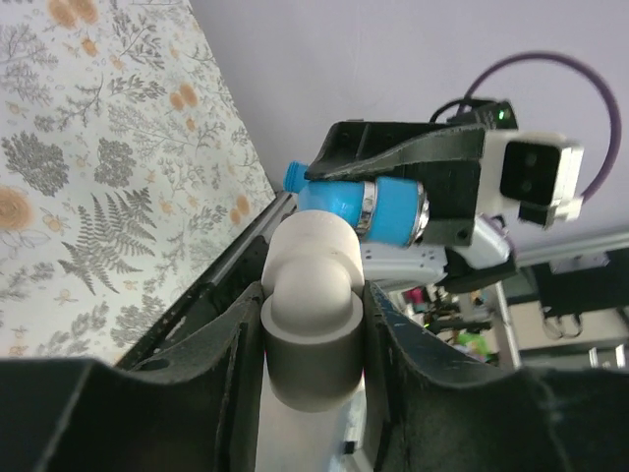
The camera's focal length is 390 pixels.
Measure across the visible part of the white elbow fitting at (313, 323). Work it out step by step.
Physical span ≈ 7.0 cm
Opposite edges: (313, 210), (313, 411)
Span in the image = 411 - 210 = 201 px
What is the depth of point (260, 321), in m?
0.12
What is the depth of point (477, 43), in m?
0.67
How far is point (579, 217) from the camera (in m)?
0.78
